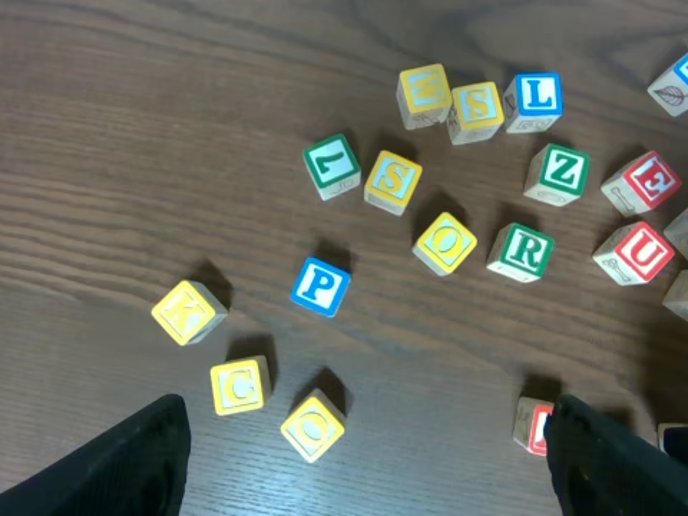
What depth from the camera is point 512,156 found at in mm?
334

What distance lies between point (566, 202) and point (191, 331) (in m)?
0.26

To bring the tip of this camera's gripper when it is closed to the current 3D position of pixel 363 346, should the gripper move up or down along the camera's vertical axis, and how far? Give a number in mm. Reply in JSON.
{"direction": "down", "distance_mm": 27}

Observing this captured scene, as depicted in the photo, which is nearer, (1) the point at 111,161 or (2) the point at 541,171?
(2) the point at 541,171

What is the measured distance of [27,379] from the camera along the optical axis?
32.5 cm

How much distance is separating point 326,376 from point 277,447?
0.06m

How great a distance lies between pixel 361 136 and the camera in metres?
0.34

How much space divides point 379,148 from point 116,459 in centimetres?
29.3

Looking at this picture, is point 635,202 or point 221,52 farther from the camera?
point 221,52

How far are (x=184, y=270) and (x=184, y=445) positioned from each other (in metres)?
0.25

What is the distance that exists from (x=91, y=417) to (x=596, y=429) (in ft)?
1.10

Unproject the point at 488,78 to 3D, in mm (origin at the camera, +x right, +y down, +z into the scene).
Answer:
(108, -134, 342)

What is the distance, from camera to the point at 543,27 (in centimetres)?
34.5

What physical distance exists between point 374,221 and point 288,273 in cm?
7.1

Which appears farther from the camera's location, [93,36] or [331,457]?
[93,36]

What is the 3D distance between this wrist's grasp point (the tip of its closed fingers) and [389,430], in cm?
23.5

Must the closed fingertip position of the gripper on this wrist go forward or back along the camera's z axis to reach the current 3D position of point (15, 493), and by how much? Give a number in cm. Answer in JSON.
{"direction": "back", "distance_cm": 3.4}

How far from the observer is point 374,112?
13.43 inches

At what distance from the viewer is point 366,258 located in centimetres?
32.8

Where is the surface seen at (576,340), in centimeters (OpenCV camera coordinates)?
(16.3, 5.7, 31.7)

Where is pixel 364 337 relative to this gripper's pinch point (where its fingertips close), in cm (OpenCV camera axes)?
(1.1, 2.1, 22.6)

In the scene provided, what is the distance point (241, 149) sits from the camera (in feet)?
1.12

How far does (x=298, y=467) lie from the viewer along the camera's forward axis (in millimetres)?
313

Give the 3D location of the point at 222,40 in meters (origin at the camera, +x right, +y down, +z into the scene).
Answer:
(-0.090, -0.163, 0.352)

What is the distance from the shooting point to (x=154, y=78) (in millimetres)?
350
